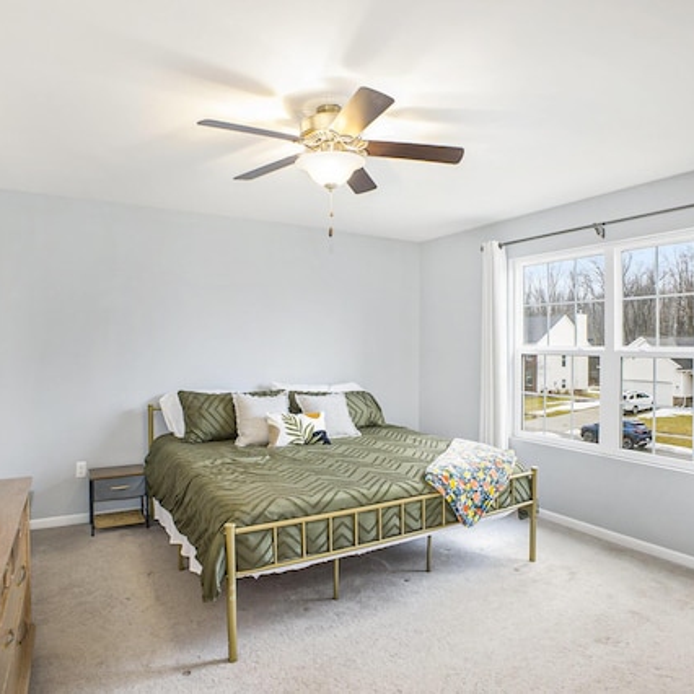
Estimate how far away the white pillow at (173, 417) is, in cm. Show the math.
Endpoints: (166, 392), (180, 438)
Real size ≈ 35.9 cm
Size in pixels = √((180 − 166)² + (438 − 392)²) = 48 px
Focal length ≈ 540 px
Depth = focal length × real size / size in pixels = 540 × 35.9 / 48 = 403.9 cm
